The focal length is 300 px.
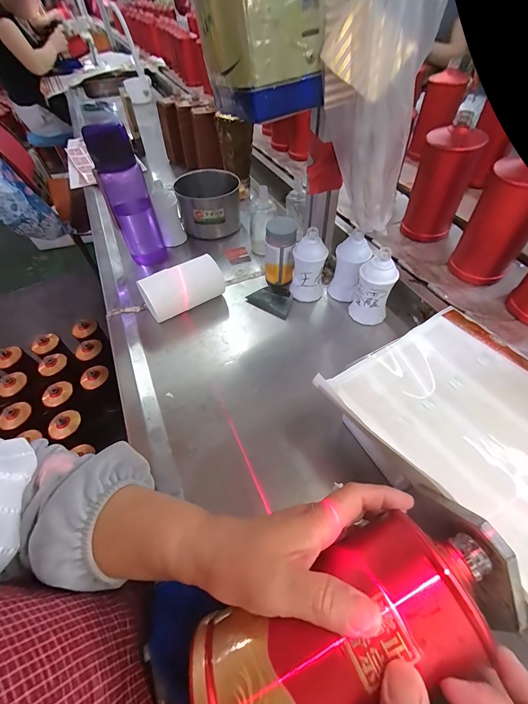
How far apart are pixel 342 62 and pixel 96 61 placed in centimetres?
212.5

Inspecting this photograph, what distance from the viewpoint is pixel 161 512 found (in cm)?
22.8

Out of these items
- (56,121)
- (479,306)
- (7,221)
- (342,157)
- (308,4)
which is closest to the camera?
(308,4)

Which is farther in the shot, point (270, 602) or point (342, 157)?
point (342, 157)

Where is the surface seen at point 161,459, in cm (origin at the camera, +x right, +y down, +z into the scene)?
(-12.3, 13.0, 36.7)

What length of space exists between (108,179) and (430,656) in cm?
64.8

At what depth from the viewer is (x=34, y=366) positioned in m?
1.009

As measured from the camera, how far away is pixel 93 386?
3.057ft

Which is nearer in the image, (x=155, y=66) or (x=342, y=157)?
(x=342, y=157)

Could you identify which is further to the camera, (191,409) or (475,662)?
(191,409)

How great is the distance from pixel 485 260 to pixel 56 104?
6.939 ft

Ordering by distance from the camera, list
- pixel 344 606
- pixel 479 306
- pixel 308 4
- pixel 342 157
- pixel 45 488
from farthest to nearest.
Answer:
pixel 479 306 > pixel 342 157 > pixel 308 4 > pixel 45 488 > pixel 344 606

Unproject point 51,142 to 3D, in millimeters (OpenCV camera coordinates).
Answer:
(-1198, -1177, 1708)

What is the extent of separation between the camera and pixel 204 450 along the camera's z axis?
372mm

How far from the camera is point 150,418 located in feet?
1.278

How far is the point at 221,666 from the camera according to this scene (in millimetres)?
186

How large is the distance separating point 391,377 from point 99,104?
1.790 m

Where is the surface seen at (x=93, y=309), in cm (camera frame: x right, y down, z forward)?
(-79.6, -19.6, 141.6)

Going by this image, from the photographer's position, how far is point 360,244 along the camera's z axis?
468mm

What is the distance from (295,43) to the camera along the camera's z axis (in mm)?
302

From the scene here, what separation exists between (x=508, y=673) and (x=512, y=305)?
17.93 inches

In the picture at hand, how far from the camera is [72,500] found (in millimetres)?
234

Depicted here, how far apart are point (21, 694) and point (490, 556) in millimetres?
278
